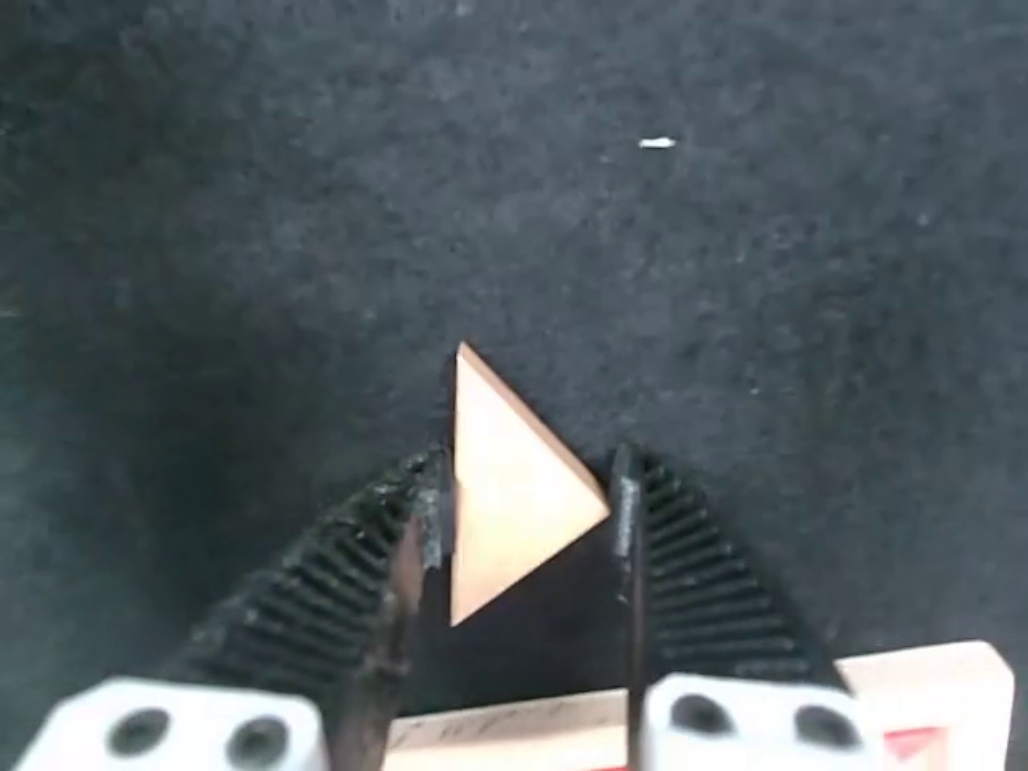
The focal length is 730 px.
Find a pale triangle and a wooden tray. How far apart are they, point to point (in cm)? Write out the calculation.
Pale triangle: at (509, 484), depth ~ 12.7 cm
Wooden tray: at (922, 677), depth ~ 14.3 cm
Offset in the image plane ~ 9.0 cm
Depth offset = 14.3 - 12.7 = 1.6 cm
Straight-line distance = sqrt(offset in the image plane**2 + depth offset**2) = sqrt(9.0**2 + 1.6**2) = 9.1 cm
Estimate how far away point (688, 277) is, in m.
0.120
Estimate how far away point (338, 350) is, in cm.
12.5
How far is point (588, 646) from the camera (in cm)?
14.8
